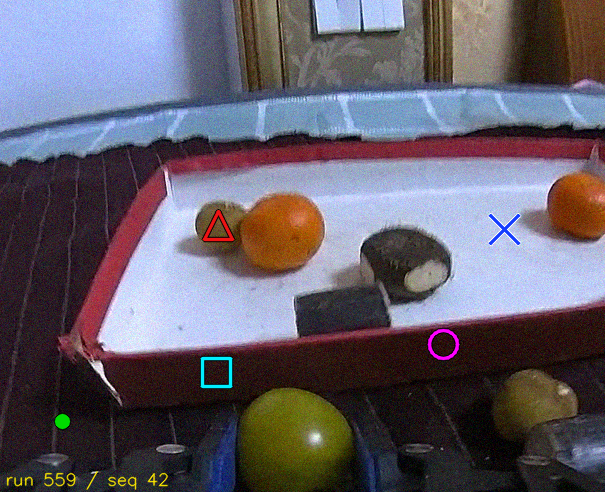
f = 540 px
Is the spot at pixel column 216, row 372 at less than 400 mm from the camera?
Yes
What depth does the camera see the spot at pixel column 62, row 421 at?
Approx. 194 mm
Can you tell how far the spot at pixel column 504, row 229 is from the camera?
Approx. 308 mm
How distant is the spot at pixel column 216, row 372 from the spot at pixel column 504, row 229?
Approx. 202 mm
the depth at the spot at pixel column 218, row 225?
Approx. 288 mm
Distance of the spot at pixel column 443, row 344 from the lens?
Approx. 188 mm
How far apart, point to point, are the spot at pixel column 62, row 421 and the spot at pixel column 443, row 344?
Approx. 152 mm
